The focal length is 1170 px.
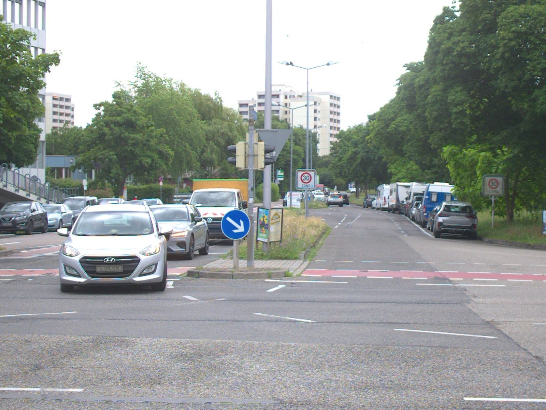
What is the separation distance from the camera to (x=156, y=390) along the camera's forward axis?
8.80 meters

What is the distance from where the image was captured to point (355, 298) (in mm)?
18074

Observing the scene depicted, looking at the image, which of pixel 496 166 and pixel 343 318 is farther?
pixel 496 166

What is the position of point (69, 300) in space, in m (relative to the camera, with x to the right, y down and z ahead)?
(-3.03, 1.41, 17.42)

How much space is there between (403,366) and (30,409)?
3.58 metres

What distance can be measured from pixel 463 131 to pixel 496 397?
127 feet

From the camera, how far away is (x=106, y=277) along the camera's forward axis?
63.3 ft

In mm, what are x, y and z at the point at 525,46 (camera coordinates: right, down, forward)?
(9193, -5719, 42565)

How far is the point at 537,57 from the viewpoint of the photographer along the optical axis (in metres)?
42.4

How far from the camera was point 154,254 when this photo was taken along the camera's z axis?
19.5 meters

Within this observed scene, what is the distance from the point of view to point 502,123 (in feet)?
160

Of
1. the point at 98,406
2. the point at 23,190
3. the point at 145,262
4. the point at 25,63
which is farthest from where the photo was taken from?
the point at 23,190

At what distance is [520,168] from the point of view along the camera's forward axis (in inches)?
1972

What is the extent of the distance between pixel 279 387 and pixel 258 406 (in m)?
0.78

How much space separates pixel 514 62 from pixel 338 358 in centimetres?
3386

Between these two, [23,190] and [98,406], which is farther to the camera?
[23,190]

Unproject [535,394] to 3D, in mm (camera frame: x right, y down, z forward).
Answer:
(1949, 1396, 8687)

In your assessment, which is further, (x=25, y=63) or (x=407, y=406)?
(x=25, y=63)

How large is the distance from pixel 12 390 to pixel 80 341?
3162 millimetres

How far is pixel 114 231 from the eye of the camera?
20.2 metres

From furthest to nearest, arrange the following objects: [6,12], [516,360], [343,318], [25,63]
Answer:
[25,63] → [6,12] → [343,318] → [516,360]

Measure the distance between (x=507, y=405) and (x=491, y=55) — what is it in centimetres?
3749

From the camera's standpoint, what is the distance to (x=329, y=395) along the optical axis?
28.1 ft
